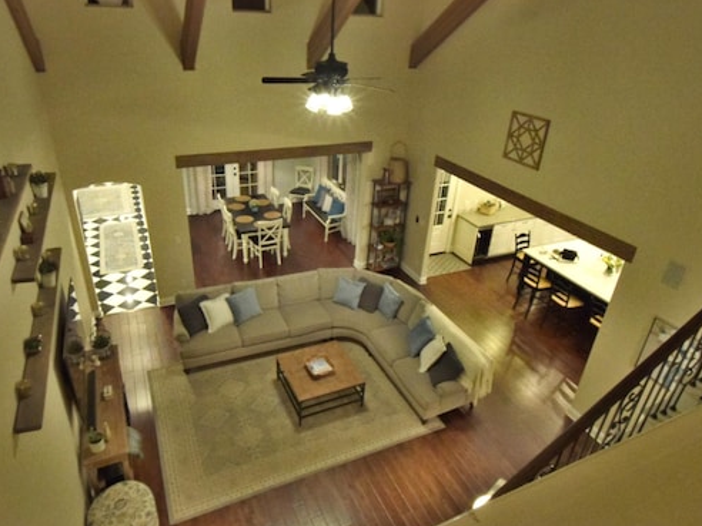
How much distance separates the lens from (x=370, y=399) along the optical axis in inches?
233

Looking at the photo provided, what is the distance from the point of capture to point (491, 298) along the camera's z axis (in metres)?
8.21

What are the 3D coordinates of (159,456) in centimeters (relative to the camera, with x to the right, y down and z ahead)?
(-203, 204, 504)

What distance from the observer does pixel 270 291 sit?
6802 mm

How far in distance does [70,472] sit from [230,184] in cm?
809

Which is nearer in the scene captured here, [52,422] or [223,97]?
[52,422]

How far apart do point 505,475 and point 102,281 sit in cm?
684

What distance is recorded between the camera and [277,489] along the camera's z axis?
482 centimetres

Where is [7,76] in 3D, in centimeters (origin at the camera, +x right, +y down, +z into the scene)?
(-295, -161, 398)

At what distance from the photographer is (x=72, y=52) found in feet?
18.2

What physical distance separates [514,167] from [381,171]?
8.46 ft

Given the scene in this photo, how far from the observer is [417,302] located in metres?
6.69

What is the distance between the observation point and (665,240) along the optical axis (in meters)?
4.65

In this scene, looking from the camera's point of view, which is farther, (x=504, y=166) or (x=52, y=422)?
(x=504, y=166)

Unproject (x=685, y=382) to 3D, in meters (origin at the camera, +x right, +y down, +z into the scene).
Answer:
(2.30, 0.82, 3.47)

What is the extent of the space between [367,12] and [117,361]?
5675 millimetres

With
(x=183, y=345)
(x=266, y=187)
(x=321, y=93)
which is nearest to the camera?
(x=321, y=93)

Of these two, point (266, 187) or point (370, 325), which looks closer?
point (370, 325)

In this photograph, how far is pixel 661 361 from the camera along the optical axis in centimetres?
263

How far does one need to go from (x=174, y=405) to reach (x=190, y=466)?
0.91 m

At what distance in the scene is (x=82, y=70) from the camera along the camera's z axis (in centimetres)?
571

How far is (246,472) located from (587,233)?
14.5ft

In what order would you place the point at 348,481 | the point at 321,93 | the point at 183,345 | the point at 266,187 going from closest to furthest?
the point at 321,93 → the point at 348,481 → the point at 183,345 → the point at 266,187
